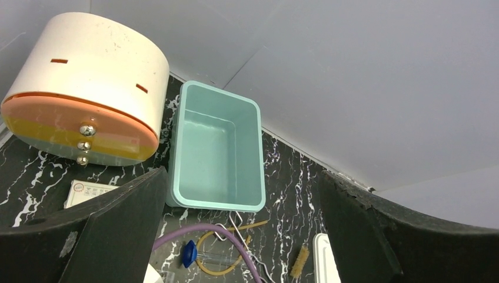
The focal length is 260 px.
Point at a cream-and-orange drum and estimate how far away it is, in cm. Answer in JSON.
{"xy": [88, 76], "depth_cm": 35.7}
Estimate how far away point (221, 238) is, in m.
0.64
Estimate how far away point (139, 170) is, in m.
0.60
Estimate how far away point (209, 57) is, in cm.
70.4
